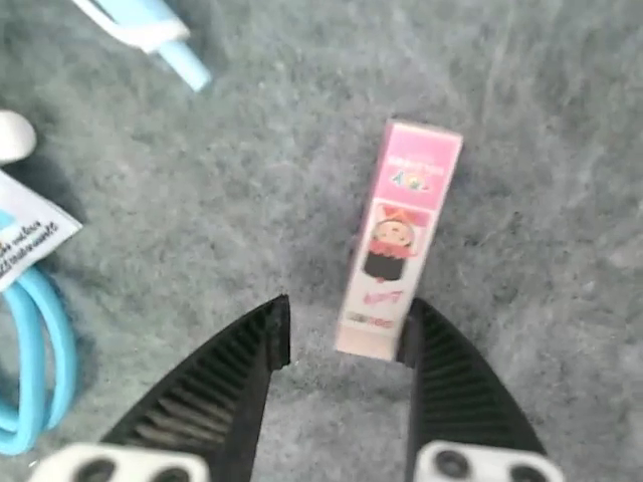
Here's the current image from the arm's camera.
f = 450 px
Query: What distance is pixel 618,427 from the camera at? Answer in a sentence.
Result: From the viewpoint of this photo, pixel 618,427 is 5.6 in away.
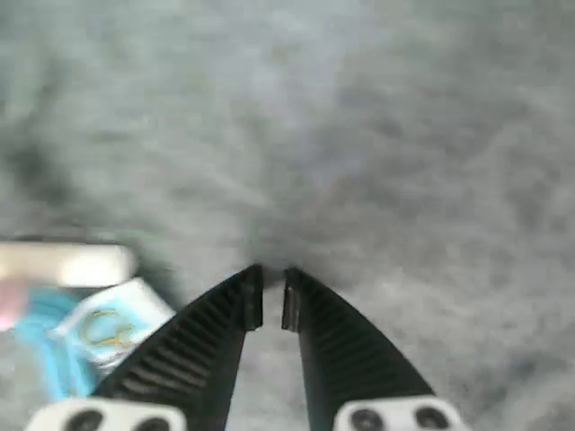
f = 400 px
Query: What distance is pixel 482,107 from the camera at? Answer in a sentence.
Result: From the viewpoint of this photo, pixel 482,107 is 3.7 in away.
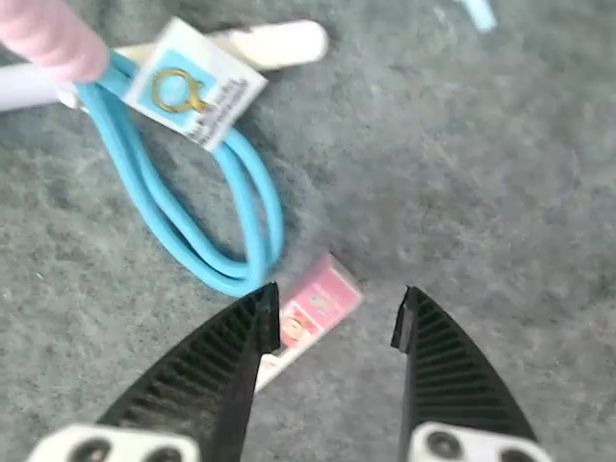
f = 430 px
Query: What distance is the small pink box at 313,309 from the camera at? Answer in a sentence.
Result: From the viewpoint of this photo, the small pink box at 313,309 is 5.6 in away.
